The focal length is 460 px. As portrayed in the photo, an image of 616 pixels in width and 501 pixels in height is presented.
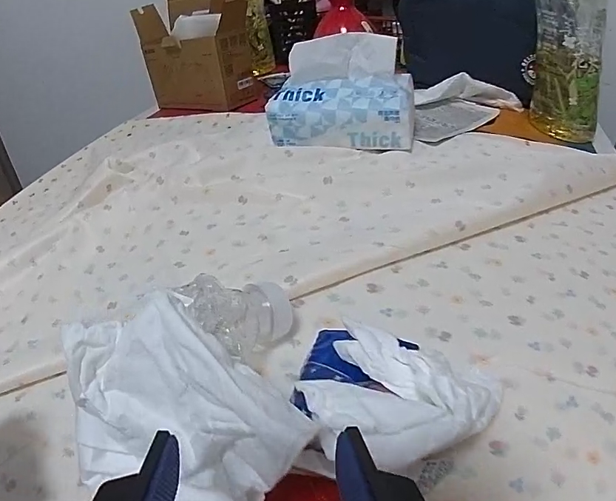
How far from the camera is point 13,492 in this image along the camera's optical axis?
17.2cm

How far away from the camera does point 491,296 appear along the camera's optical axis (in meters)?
0.264

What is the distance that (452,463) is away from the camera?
179 millimetres

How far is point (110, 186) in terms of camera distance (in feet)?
1.360

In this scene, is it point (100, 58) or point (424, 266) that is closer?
point (424, 266)

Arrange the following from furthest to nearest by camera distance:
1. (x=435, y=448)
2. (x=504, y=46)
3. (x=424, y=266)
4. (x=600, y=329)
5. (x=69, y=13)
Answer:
(x=69, y=13) > (x=504, y=46) > (x=424, y=266) > (x=600, y=329) > (x=435, y=448)

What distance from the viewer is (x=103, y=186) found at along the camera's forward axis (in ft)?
1.345

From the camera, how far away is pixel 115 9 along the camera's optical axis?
3.379 ft

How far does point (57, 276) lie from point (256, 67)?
514mm

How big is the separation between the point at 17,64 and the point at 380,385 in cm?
164.1

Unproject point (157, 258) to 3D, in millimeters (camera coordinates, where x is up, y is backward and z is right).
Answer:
(-4, -320, -109)

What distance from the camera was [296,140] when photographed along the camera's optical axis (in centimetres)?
43.4

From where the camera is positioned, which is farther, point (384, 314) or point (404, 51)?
point (404, 51)

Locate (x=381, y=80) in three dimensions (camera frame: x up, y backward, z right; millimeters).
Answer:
(163, -410, 73)

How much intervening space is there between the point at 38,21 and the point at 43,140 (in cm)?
47.1

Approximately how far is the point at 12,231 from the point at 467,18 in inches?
23.22

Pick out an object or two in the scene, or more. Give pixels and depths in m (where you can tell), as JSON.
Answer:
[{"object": "tissue box", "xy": [340, 112], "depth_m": 0.408}, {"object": "crushed clear plastic bottle", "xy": [233, 308]}, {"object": "cardboard box", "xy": [203, 52], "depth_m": 0.557}, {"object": "navy bag", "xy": [469, 15], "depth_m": 0.503}, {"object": "flowered tablecloth", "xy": [403, 230], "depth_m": 0.307}]

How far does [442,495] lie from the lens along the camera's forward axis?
0.547ft
